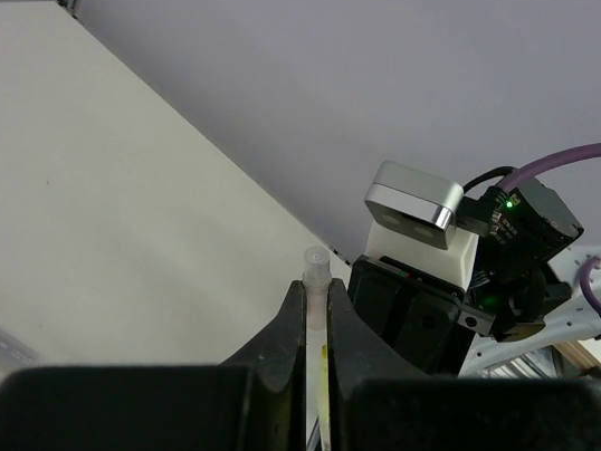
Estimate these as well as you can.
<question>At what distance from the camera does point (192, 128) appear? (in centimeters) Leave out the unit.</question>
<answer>75.4</answer>
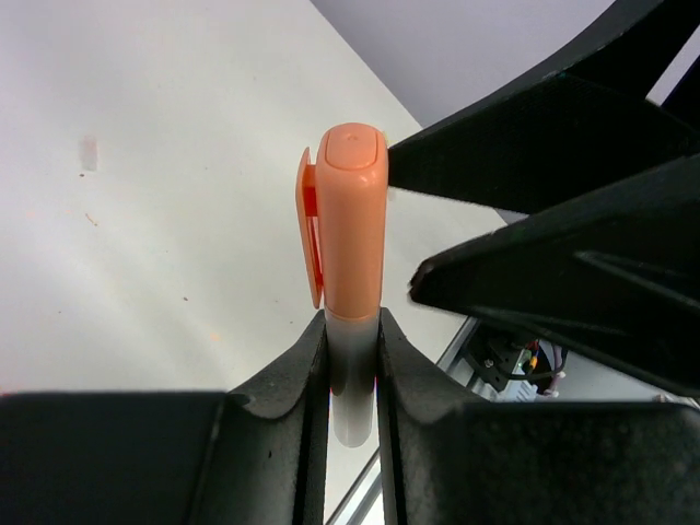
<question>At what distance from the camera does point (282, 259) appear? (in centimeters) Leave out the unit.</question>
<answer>43.2</answer>
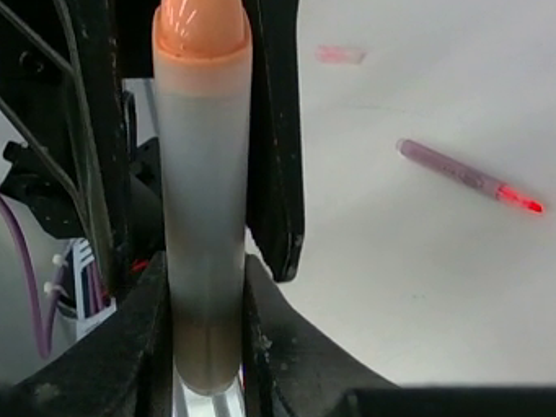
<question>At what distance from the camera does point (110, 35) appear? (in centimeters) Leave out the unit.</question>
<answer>10.1</answer>
